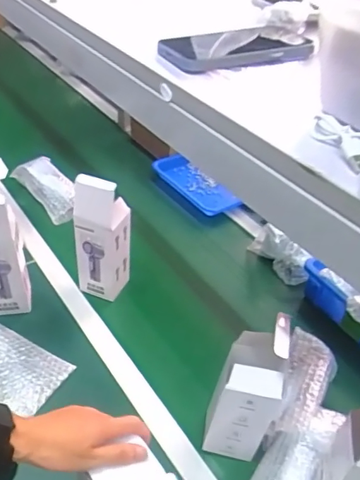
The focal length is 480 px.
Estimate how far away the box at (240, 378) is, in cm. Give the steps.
Opposite edges: (279, 313), (231, 458)
Actual size ≈ 20.2 cm
Size in pixels = √((279 − 231)² + (458 − 313)²) = 153 px
Depth = focal length × actual size / size in pixels = 480 × 20.2 / 153 = 63.4 cm
